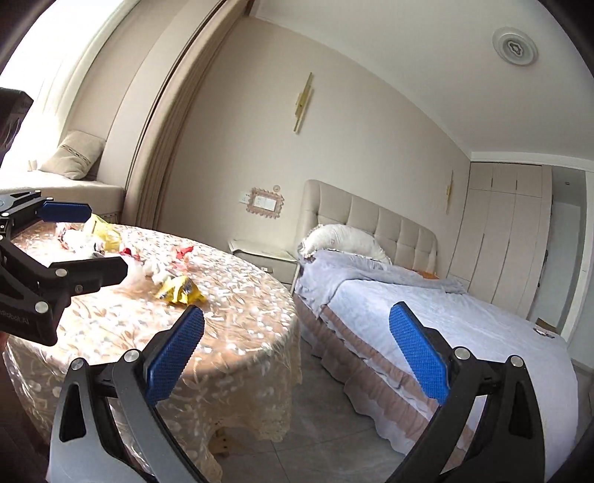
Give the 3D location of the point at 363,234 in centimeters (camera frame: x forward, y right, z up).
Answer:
(185.1, 55.8, 8.6)

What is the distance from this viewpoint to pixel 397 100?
2.036 meters

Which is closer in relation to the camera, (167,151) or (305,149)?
(167,151)

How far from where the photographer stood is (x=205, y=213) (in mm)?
1623

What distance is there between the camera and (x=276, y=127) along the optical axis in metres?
1.673

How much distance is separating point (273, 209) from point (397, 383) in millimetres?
1500

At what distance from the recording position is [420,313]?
853 mm

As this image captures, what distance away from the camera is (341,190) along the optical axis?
194.3 centimetres

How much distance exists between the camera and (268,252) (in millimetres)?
1576

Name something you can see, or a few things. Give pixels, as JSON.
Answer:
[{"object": "table", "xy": [208, 316]}, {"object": "cushion", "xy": [71, 160]}]

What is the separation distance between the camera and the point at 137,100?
0.924 meters

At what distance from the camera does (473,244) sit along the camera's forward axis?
2.601 metres

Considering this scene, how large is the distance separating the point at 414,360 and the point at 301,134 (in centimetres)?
193.5

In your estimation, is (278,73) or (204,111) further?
(278,73)

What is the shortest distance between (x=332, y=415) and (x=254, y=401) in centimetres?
70.1

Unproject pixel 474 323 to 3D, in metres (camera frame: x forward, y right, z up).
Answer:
(0.841, 0.894, -0.394)

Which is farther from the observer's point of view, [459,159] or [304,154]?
[459,159]

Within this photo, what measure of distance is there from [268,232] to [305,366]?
1091 millimetres
